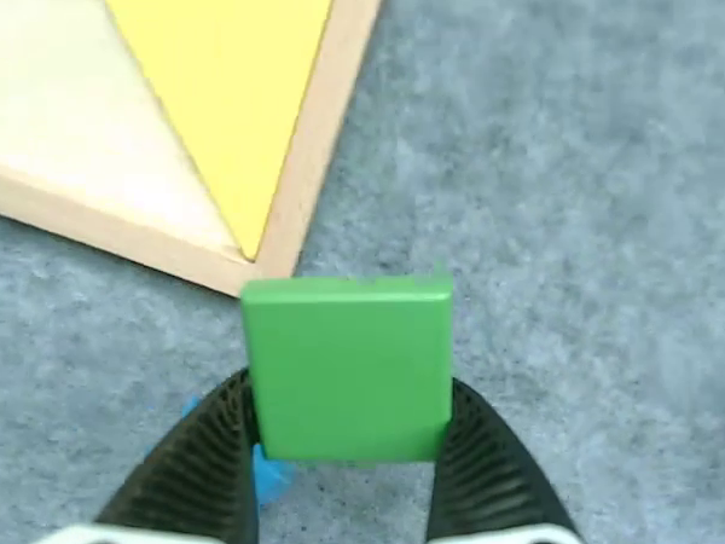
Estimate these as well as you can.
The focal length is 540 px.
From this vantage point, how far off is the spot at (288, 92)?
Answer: 0.118 m
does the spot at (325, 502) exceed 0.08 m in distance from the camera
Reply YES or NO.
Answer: YES
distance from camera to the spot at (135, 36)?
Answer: 0.118 m
